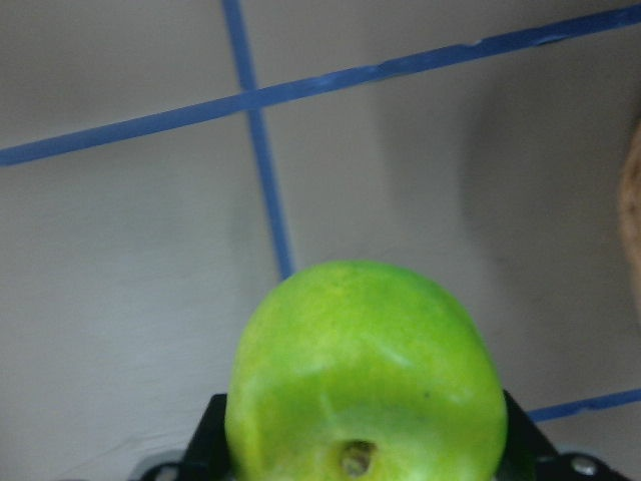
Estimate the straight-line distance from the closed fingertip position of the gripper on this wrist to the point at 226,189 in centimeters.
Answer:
16.0

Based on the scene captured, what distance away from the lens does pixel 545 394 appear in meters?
0.314

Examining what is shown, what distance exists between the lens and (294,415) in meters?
0.127

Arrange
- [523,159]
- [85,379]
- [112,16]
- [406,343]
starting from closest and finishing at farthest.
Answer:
1. [406,343]
2. [112,16]
3. [523,159]
4. [85,379]

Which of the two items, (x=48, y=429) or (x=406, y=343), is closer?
(x=406, y=343)

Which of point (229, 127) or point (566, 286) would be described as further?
point (566, 286)

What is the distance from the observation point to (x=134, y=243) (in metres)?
0.282

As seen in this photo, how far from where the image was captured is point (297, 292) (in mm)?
157

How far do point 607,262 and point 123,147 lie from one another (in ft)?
0.977

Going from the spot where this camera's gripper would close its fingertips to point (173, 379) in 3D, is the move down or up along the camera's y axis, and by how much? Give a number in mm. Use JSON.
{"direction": "down", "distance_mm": 33}

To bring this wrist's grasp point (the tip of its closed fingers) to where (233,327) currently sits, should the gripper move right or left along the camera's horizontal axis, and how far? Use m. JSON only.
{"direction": "left", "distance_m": 0.068}

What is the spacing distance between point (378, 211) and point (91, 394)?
0.221 meters

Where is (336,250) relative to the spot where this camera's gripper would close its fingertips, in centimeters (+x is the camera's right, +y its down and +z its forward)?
(-0.4, -5.2, 12.6)

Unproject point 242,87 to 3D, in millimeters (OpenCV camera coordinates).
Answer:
(-45, -86, 262)

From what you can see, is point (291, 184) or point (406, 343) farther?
point (291, 184)

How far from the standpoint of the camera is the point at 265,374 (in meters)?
0.131

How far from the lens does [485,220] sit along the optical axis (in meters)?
0.284

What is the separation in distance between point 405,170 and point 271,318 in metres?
0.157

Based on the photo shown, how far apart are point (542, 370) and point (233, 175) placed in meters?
0.236

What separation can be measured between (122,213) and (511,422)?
9.28 inches

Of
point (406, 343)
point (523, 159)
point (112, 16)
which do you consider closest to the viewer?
point (406, 343)

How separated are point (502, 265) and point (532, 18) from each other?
0.468ft

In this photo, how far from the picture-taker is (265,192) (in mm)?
276

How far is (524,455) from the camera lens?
11.8cm

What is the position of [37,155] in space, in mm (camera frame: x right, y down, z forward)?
(-164, -49, 268)

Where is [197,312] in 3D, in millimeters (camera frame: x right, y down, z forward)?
(-78, 45, 293)

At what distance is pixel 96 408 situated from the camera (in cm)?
30.8
